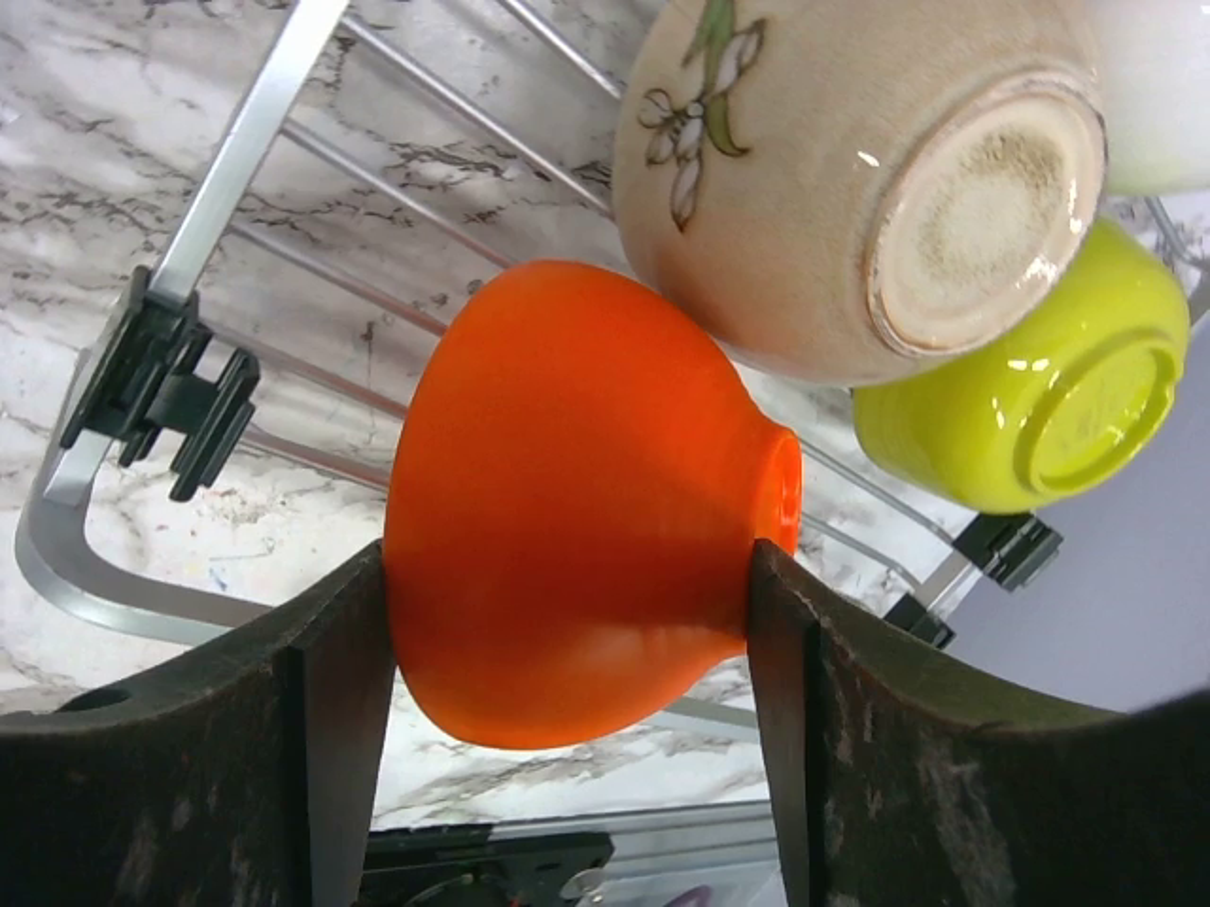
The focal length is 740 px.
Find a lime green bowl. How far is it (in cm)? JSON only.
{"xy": [1021, 397], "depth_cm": 21.5}
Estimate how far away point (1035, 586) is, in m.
0.47
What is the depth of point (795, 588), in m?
0.11
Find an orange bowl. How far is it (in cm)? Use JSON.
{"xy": [570, 513], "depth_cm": 12.2}
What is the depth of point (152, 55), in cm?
16.9
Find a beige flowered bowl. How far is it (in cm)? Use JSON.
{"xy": [813, 189], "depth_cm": 14.0}
